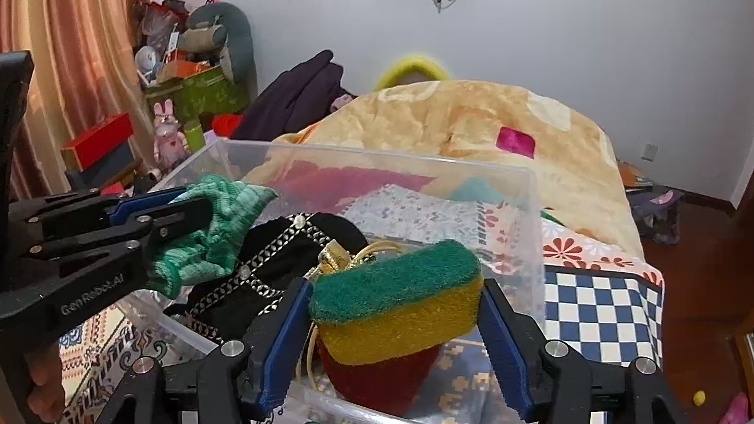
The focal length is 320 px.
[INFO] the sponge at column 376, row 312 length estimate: 0.06 meters
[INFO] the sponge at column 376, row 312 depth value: 0.10 meters
